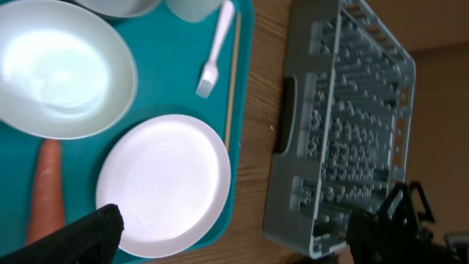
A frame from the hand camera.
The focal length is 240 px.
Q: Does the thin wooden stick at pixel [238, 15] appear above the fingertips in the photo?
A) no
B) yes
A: B
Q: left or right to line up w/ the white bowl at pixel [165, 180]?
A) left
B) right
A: A
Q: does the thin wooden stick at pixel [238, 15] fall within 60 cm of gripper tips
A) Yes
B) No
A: A
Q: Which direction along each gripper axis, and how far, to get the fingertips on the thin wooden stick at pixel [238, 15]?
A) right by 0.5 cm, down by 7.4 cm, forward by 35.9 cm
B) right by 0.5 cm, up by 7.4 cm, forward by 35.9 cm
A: B
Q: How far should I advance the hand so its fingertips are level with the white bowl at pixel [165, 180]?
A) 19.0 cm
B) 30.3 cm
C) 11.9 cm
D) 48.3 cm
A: A
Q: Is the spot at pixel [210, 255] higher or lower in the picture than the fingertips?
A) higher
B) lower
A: B
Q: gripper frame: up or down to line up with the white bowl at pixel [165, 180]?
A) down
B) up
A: A
